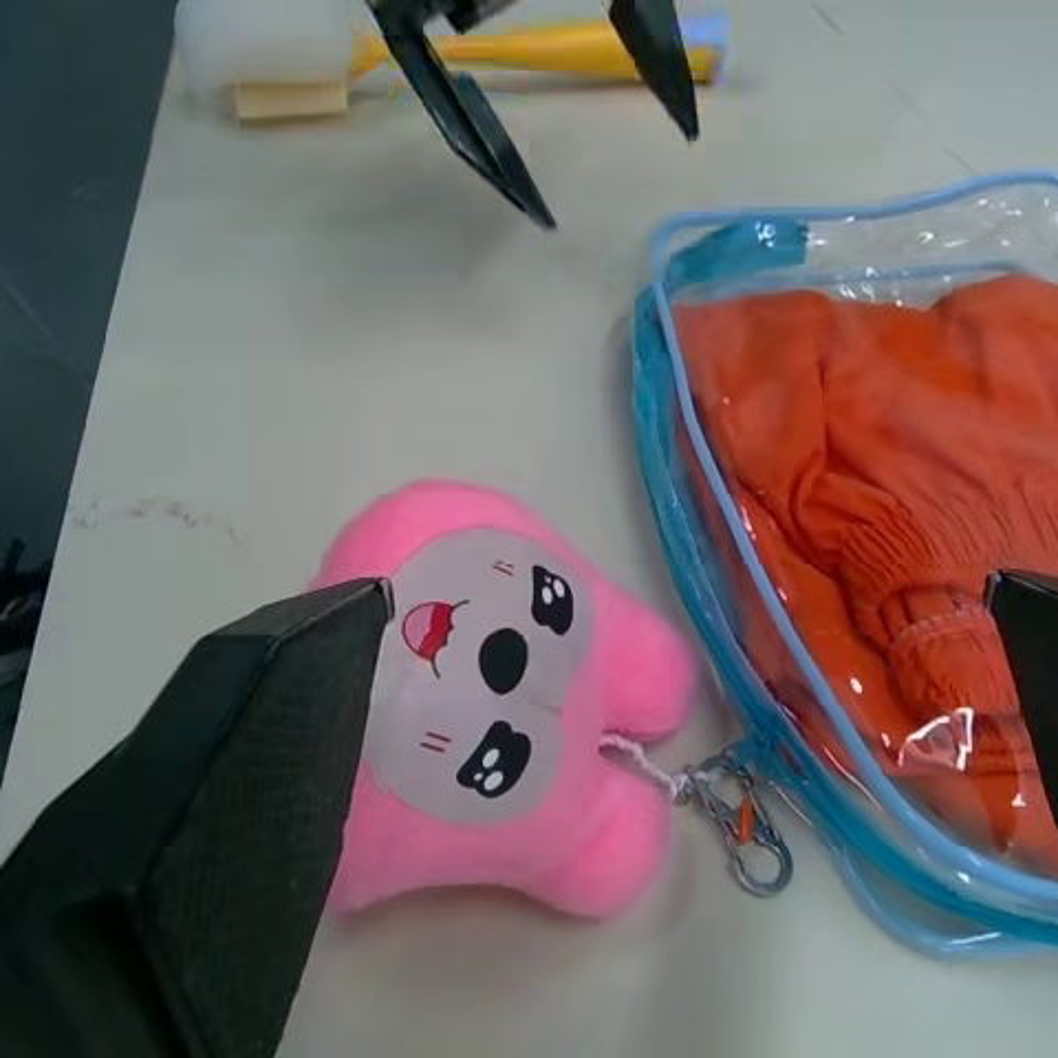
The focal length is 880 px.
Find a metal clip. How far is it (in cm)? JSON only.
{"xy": [746, 825], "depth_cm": 21.6}
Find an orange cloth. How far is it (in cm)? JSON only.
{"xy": [907, 452], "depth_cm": 26.5}
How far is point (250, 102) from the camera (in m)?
0.40
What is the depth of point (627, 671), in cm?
20.7
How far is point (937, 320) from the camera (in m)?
0.32
